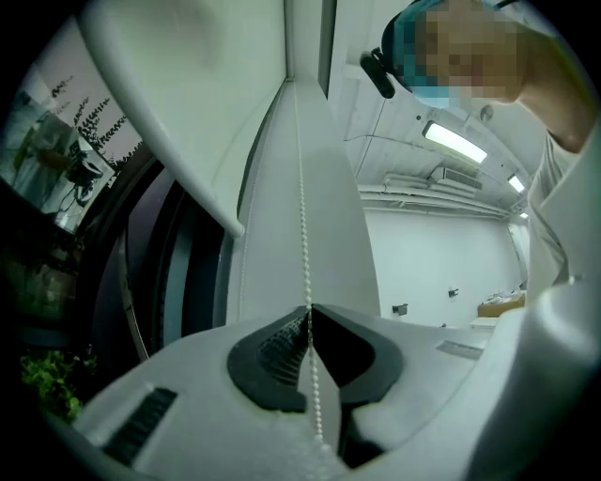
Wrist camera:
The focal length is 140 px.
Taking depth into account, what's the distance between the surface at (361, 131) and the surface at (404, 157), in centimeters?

69.6 centimeters

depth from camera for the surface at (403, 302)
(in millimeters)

1458 millimeters

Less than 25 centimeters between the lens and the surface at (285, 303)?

Yes

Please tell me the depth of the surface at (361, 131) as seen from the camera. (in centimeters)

115.3 centimeters

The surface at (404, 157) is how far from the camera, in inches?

53.9 inches

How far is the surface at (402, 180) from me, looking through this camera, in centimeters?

158.2 centimeters

